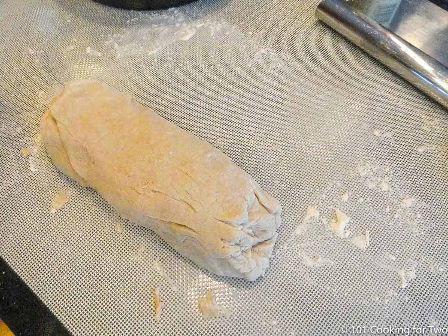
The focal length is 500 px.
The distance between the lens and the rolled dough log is 38.0 cm.
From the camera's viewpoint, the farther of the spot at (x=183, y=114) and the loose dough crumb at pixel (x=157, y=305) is the spot at (x=183, y=114).
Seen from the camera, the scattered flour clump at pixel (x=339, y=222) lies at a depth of 42.4 cm.
